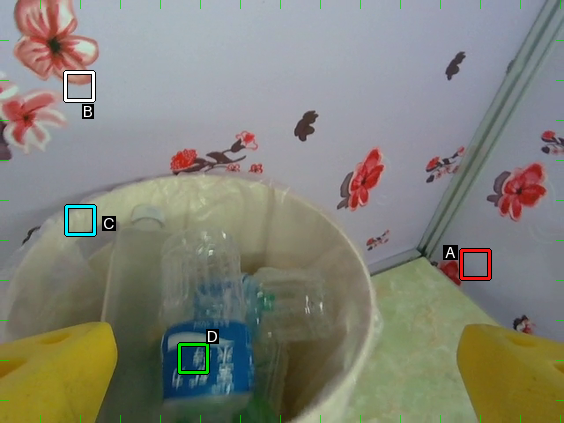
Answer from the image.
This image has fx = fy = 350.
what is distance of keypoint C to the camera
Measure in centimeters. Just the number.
29.6

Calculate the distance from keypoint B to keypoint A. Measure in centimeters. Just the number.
78.9

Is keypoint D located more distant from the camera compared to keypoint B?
Nope.

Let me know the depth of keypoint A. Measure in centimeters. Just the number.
75.6

